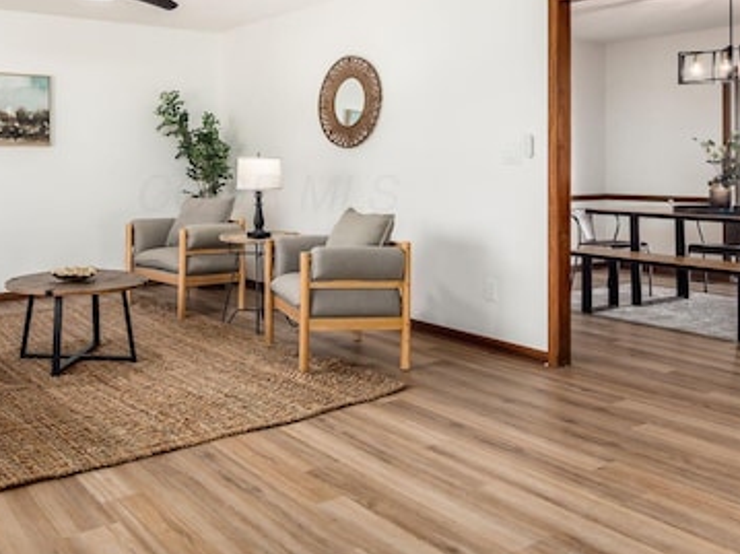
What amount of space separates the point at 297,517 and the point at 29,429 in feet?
4.47

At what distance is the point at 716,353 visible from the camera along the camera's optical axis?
507cm

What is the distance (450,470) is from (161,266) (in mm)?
3320

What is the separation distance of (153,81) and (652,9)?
14.7 ft

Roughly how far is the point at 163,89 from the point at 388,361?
3795 millimetres

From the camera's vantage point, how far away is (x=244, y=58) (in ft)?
22.7

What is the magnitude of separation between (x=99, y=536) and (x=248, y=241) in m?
3.09

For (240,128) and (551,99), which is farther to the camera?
(240,128)

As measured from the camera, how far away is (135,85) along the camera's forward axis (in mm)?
6673

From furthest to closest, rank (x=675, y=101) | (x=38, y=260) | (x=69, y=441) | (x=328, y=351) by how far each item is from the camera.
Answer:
1. (x=675, y=101)
2. (x=38, y=260)
3. (x=328, y=351)
4. (x=69, y=441)

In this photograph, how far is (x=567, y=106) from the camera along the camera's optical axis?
4.49 m

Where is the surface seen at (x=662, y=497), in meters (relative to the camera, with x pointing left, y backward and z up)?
(-0.99, -2.89, -0.74)

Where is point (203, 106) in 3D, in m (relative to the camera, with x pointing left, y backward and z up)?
(1.63, -7.19, 1.67)

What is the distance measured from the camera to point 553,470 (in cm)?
307

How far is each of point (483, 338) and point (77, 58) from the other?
4.17 meters

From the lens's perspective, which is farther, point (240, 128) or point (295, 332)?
point (240, 128)

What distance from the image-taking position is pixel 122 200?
6724 mm

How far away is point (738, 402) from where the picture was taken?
13.2 feet

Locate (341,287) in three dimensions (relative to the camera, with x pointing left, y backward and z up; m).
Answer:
(0.17, -4.26, -0.05)

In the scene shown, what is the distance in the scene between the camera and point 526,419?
3657 mm

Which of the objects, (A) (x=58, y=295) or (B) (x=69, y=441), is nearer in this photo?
(B) (x=69, y=441)

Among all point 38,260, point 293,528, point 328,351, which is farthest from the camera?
point 38,260

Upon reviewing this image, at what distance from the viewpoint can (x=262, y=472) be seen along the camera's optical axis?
2.92m
